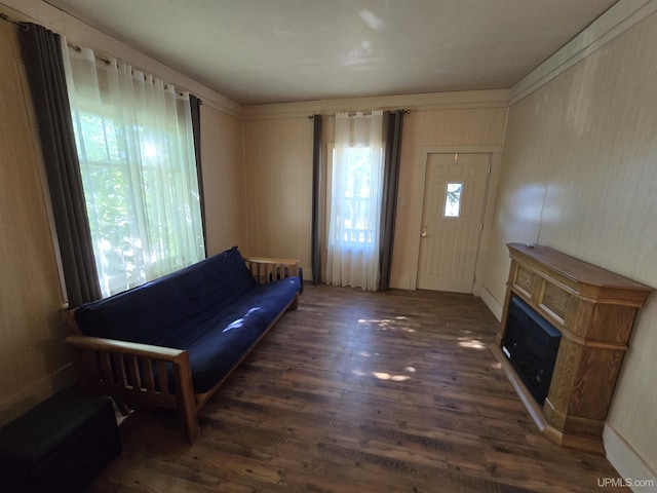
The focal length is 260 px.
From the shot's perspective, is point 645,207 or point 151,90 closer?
point 645,207

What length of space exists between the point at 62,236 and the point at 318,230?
112 inches

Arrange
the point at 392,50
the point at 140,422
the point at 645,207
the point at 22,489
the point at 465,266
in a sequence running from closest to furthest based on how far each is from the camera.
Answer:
the point at 22,489 → the point at 645,207 → the point at 140,422 → the point at 392,50 → the point at 465,266

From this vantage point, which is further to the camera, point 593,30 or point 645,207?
point 593,30

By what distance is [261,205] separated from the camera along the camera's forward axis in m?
4.34

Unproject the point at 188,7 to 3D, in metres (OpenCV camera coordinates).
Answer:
(-0.96, -1.64, 1.79)

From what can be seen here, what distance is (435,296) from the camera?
384 cm

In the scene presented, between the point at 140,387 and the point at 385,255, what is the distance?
311cm

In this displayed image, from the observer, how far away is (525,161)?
2822 millimetres

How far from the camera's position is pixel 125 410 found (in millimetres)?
1819

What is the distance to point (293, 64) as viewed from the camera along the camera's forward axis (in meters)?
2.63

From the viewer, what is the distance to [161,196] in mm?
2566

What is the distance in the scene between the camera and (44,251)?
5.84ft

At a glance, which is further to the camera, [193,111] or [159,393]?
[193,111]

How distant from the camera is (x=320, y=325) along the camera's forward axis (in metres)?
3.00

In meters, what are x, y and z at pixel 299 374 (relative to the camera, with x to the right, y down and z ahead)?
(-0.25, 1.09, 2.21)

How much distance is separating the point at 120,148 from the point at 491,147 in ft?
13.5

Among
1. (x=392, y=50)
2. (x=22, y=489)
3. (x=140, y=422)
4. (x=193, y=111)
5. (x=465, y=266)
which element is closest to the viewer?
(x=22, y=489)

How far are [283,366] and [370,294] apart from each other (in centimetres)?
192

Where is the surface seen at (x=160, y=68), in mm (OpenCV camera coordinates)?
(-1674, -1776, 2602)

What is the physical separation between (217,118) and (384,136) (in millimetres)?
2305

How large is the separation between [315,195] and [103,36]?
8.64 feet

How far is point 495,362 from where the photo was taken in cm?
241
